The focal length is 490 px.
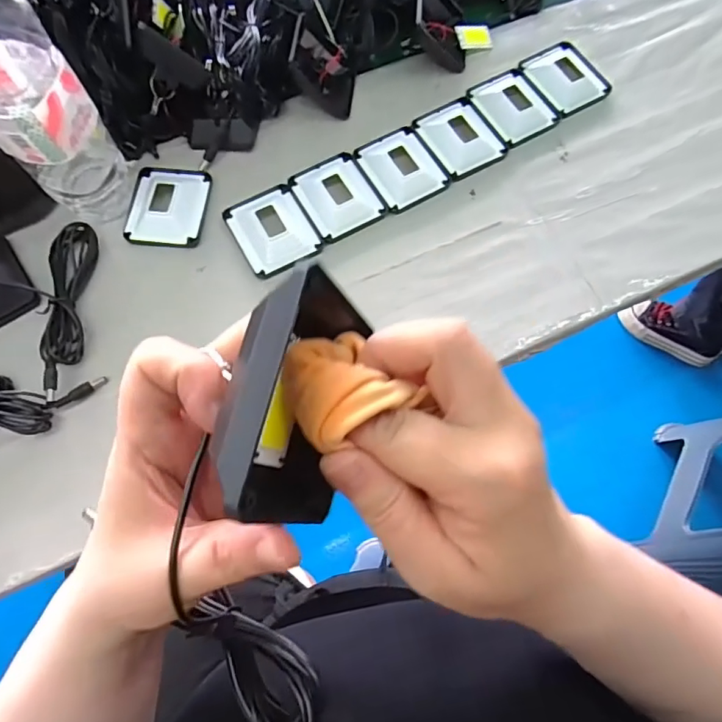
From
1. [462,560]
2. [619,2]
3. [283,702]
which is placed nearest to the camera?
[462,560]

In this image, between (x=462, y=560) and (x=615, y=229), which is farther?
(x=615, y=229)

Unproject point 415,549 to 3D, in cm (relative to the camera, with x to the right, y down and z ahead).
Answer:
(1.8, 6.1, 15.8)

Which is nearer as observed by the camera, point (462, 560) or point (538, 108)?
point (462, 560)

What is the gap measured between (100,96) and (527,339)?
44.4 cm

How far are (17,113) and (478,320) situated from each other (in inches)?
14.45

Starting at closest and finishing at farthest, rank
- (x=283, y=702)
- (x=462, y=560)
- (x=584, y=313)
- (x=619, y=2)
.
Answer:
(x=462, y=560)
(x=283, y=702)
(x=584, y=313)
(x=619, y=2)

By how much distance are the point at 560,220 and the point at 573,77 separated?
157 mm

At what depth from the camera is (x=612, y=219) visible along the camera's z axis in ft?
1.491

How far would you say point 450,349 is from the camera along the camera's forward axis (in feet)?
0.513

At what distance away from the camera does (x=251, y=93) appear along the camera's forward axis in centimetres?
45.7

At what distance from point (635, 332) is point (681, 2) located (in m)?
0.854

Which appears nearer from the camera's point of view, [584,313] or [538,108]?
[584,313]

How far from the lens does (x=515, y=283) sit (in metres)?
0.432

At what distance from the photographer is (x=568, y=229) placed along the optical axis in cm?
45.3

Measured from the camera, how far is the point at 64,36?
451mm

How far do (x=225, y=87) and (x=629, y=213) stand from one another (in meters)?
0.392

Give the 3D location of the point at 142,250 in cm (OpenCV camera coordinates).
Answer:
(-19.6, -10.0, 43.8)

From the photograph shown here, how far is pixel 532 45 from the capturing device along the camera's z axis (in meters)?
0.531

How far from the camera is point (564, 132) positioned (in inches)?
19.22

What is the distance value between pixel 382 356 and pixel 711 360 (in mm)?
1309

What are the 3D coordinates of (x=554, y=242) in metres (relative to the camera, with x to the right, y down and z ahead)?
(0.178, -0.109, 0.449)

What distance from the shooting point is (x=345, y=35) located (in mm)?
495
